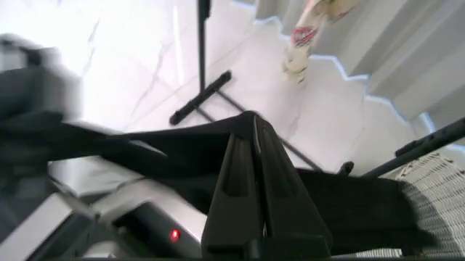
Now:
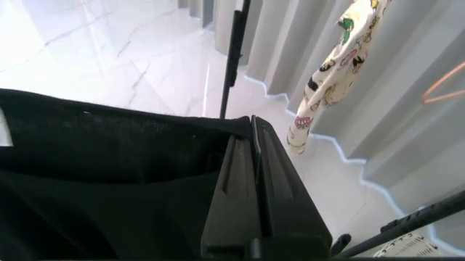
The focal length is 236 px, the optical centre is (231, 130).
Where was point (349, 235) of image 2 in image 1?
[351, 163]
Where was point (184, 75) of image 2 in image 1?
[148, 18]
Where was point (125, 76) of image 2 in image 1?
[76, 30]
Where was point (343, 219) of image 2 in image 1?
[345, 144]
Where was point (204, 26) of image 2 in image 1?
out of view
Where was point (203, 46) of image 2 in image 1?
out of view
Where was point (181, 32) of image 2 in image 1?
out of view
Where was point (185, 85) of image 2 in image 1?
[151, 30]
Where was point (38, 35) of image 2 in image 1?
out of view
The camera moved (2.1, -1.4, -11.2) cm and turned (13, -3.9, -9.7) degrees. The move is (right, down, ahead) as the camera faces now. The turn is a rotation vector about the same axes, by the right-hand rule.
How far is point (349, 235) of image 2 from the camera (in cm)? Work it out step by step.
Match in image 1: (351, 163)
Lens distortion: small
Corrected for the turn = (351, 163) rotated by (-13, 3.9, 9.7) degrees = (369, 247)
Parallax in x = 369 - 349 = 20 px
Pixels from centre = 369 - 231 = 138 px
Depth = (focal length × move right - pixels from centre × move ahead) / parallax = (236 × 2.1 - 138 × (-11.2)) / 20 = (495.6 - (-1545.6)) / 20 = 2041.2 / 20 = 102.1 cm
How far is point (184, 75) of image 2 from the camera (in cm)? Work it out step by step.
Match in image 1: (148, 18)
Lens distortion: small
Corrected for the turn = (148, 18) rotated by (-13, 3.9, 9.7) degrees = (185, 70)
Parallax in y = 70 - 75 = -5 px, too small to triangulate
Depth by eye ≈ 158.0 cm
